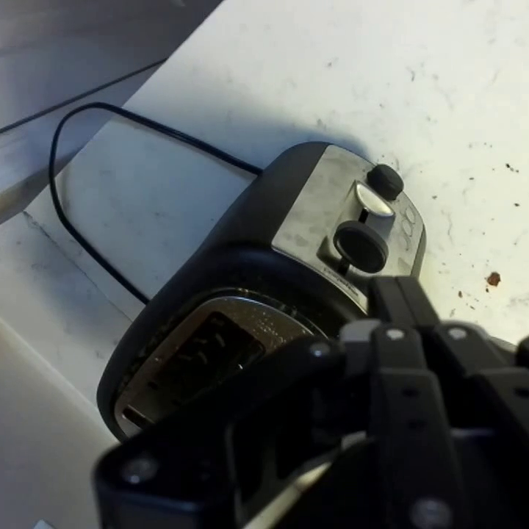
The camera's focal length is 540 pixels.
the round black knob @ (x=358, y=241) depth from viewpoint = 13 inches
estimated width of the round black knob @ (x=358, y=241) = 1 inch
